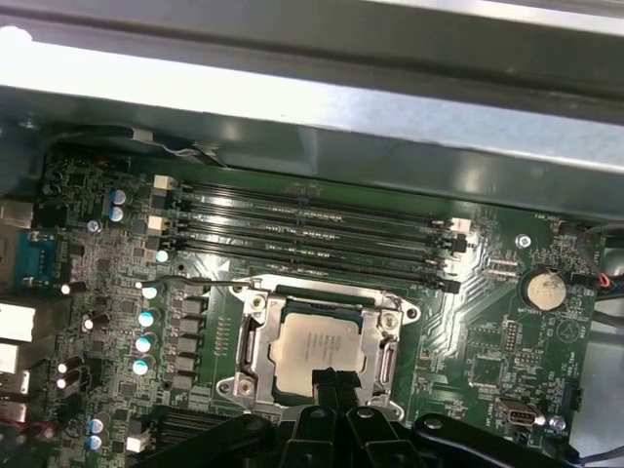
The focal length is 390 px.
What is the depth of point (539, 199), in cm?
17.1
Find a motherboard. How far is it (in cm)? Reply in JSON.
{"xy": [455, 304], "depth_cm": 21.0}
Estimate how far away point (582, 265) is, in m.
0.207
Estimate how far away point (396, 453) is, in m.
0.089
